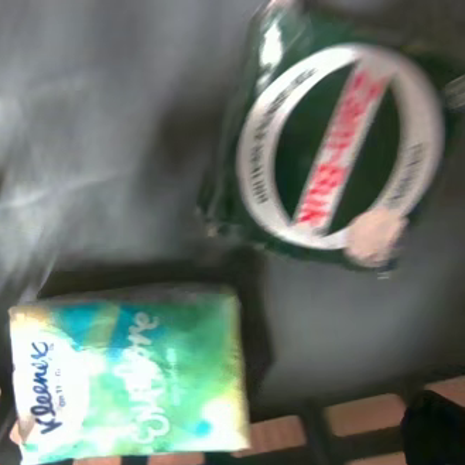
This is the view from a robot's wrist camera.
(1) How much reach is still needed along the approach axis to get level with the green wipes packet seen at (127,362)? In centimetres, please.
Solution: 4.0 cm
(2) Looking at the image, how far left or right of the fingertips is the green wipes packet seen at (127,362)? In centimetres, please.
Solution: left 1.4 cm
